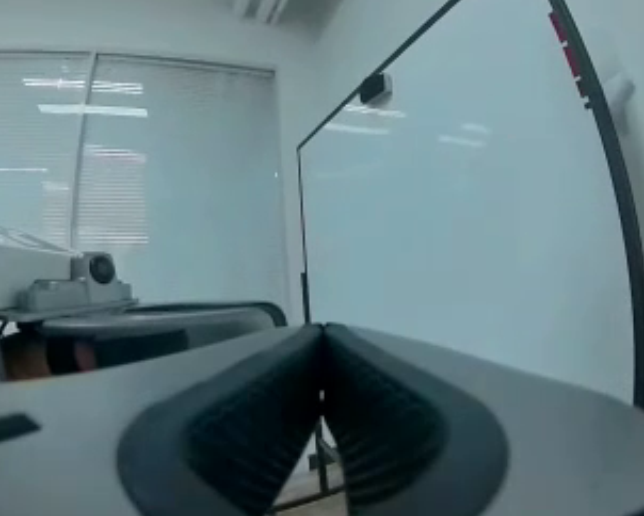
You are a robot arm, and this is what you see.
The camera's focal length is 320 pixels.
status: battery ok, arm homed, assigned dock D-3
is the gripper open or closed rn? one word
Closed
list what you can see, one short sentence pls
A whiteboard with a black eraser-like block on it, window blinds, a grey boxy device with a round dark front, and the gripper's dark fingers.
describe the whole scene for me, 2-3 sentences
This looks like an indoor room with pale walls and a big whiteboard on the right, which has a small black block and some red items near its edges. Windows with blinds are on the left, with a grey boxy device in front of them. The gripper's dark ribbed fingers fill the bottom of the view.
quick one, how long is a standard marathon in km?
About 42.2 km
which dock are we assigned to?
Dock D-3
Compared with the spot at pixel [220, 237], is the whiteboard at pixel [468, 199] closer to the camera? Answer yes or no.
yes
